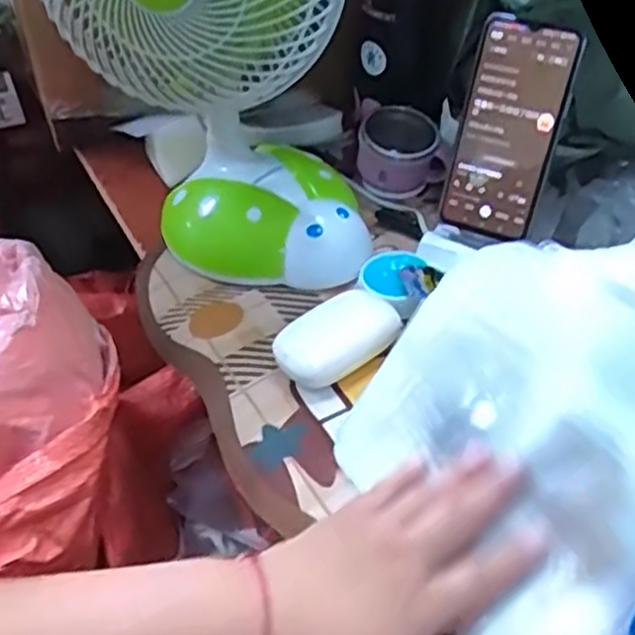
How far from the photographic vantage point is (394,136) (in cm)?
69.1

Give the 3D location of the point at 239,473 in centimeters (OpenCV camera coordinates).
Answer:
(-5.1, 10.2, 49.7)

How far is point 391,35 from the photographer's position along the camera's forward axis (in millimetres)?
645

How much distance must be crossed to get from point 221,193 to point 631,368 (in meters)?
0.34

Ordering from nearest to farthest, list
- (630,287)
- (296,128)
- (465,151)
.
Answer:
(630,287), (465,151), (296,128)

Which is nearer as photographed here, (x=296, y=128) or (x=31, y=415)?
(x=31, y=415)

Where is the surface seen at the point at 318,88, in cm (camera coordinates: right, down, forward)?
(0.1, -21.4, 71.5)

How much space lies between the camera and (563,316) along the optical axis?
44.8 cm

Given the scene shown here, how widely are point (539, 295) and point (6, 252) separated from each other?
1.233ft

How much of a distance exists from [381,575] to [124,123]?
53.9cm

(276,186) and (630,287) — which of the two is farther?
(276,186)

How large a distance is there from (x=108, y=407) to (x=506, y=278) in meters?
0.27

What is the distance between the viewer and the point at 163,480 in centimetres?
64.9

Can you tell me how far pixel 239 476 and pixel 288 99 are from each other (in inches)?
14.35

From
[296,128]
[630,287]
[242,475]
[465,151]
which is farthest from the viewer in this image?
[296,128]

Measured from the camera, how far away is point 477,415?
0.45 metres

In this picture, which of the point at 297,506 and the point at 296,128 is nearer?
the point at 297,506

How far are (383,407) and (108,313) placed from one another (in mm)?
466

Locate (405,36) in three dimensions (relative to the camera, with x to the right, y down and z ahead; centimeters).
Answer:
(7.5, -24.2, 65.9)

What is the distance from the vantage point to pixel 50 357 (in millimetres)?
500

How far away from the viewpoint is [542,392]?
0.44 meters

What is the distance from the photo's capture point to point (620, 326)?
0.44m

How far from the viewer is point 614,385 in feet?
1.40
